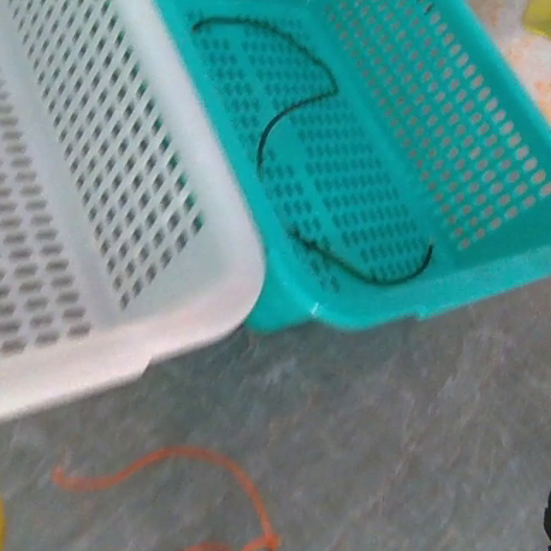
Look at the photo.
I need the approach-axis distance from the fingertips to the teal basket at (414,190). Measure in millimetres. Format: JSON

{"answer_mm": 369}

In this image, how far are the gripper's fingertips from the white basket at (36,231), in millimetres? Format: JSON

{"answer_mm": 242}

Relative to my fingertips, how far to the side is the teal basket at (414,190), in millimetres? Format: JSON Count right as positive.

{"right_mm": 113}

